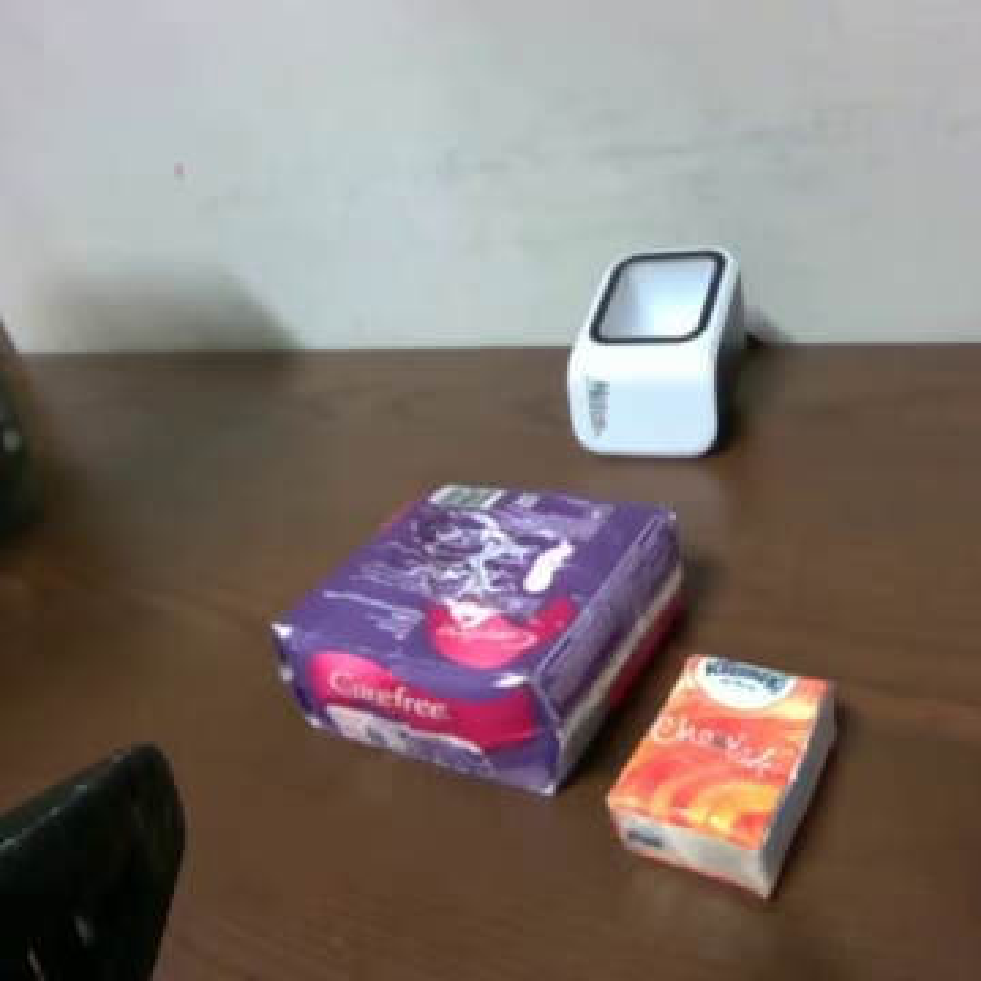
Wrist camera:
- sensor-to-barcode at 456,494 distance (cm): 39.8
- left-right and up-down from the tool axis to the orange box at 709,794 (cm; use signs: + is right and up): [3.2, -12.7]
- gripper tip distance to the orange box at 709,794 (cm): 18.8
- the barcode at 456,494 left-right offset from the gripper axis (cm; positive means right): -6.8
